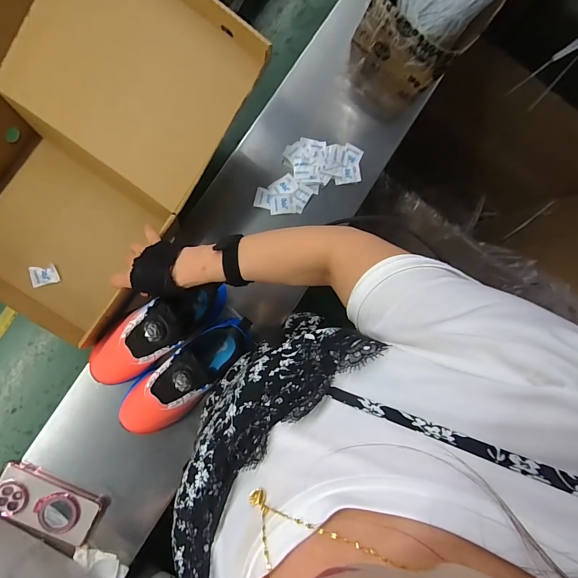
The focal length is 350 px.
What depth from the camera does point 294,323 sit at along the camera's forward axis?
0.54 m

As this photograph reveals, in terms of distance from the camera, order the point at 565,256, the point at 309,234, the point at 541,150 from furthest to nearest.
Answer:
the point at 541,150, the point at 565,256, the point at 309,234

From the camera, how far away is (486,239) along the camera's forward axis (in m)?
1.36

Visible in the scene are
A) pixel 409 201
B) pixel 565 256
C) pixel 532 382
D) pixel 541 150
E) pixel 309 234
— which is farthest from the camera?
pixel 541 150

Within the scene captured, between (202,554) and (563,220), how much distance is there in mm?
1218

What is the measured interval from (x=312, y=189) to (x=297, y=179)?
3.1 cm

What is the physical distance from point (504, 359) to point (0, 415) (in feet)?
2.23

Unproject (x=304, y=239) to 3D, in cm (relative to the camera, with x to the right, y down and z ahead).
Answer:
(1.3, -4.9, 36.0)

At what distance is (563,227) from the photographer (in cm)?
105.5

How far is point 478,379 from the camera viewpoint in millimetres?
185

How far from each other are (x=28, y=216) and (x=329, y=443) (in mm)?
616

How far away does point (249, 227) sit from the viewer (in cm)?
60.5

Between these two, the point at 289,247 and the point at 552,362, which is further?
the point at 289,247

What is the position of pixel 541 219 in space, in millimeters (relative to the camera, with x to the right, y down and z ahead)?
(752, -205, 1141)

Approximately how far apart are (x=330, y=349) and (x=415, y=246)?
0.65 metres

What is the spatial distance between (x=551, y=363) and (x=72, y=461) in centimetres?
62.3

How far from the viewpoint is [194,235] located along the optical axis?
1.909 feet

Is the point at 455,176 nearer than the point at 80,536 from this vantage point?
No

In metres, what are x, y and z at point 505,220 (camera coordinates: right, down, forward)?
(0.734, -0.230, 1.288)

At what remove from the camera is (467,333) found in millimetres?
203

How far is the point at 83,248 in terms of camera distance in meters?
0.61

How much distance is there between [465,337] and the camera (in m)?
0.20

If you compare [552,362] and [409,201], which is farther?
[409,201]
